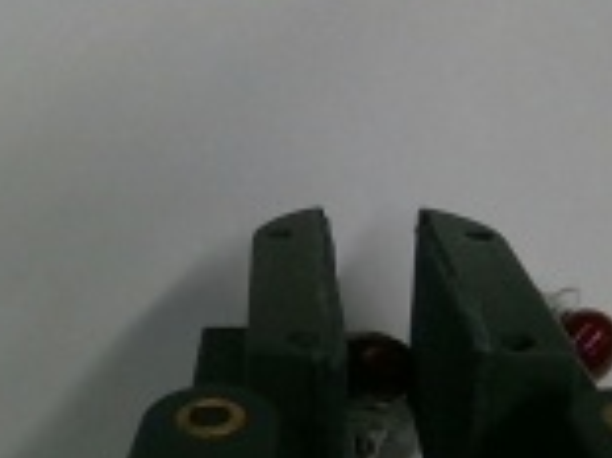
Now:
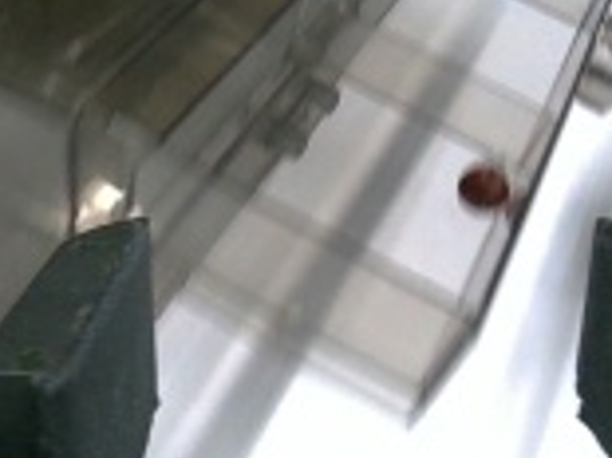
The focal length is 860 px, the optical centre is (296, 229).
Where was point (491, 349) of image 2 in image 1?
out of view
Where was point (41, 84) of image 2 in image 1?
out of view
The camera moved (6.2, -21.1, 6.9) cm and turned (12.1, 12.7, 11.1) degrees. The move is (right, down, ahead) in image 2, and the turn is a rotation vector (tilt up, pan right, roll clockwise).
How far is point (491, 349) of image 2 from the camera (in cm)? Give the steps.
In image 1: out of view, so can't triangulate
Estimated depth: about 25.5 cm
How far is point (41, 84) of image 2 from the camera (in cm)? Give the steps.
In image 1: out of view, so can't triangulate
Estimated depth: about 13.8 cm
